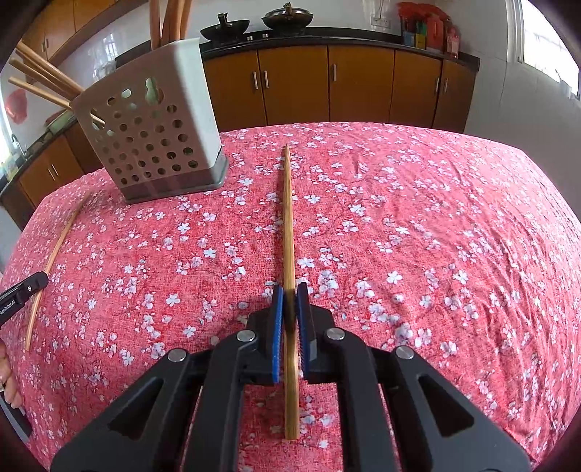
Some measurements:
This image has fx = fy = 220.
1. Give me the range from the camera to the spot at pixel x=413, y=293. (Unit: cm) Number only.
12.5
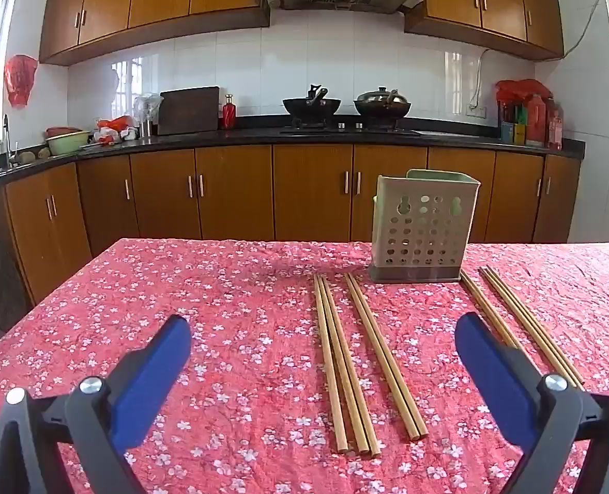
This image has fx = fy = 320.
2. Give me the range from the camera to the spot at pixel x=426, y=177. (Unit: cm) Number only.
41.6
